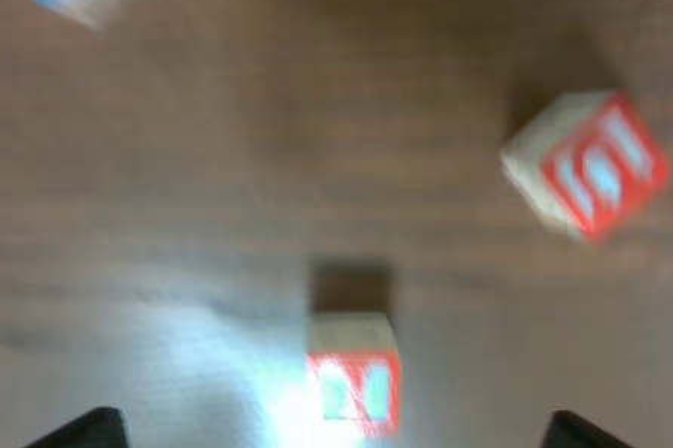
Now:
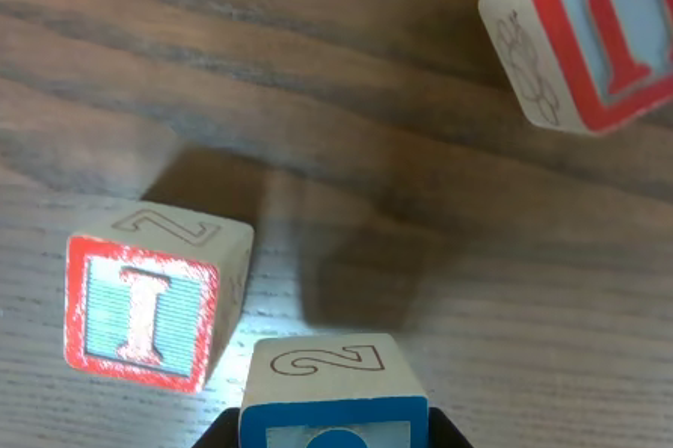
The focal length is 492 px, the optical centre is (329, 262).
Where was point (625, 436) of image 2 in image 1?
[650, 393]
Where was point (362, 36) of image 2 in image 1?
[434, 192]
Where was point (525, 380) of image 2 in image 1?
[577, 372]
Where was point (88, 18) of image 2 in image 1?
[263, 217]
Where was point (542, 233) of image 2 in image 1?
[566, 279]
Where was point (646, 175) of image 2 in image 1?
[621, 231]
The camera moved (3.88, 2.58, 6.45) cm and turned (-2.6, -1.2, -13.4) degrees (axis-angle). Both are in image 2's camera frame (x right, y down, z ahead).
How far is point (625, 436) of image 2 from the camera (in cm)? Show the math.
In image 1: (650, 393)
Lens distortion: small
With the camera's turn undone = (650, 393) rotated by (2.6, 1.2, 13.4) degrees = (623, 443)
Parallax in y = 443 - 436 = 7 px, too small to triangulate
Estimated depth ≈ 13.3 cm
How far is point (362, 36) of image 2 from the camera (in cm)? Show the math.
In image 1: (434, 192)
Lens distortion: small
With the camera's turn undone = (434, 192) rotated by (2.6, 1.2, 13.4) degrees = (462, 197)
Parallax in y = 197 - 36 = 161 px
Pixels from centre = 197 - 262 = -65 px
Depth = (focal length · move down - pixels from centre · move ahead) / parallax = (492 · 2.58 - (-65) · 6.45) / 161 = (1269.36 - (-419.25)) / 161 = 1688.61 / 161 = 10.5 cm
